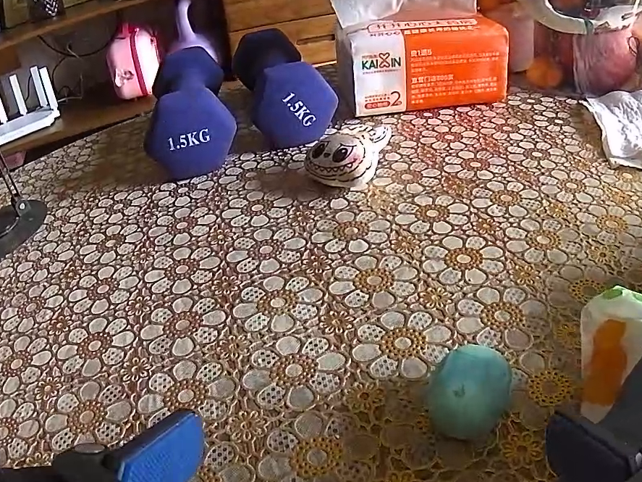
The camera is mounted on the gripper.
Question: teleop here, will the teal ball @ (467, 397) fit between the pads at 0.018 m open? True or false?
Answer: false

Question: what is distance of the gold floral cloth @ (271, 302) to the camera
Answer: 0.263 m

Question: Which one is closer up, the tissue pack @ (415, 44) or the teal ball @ (467, 397)?
Answer: the teal ball

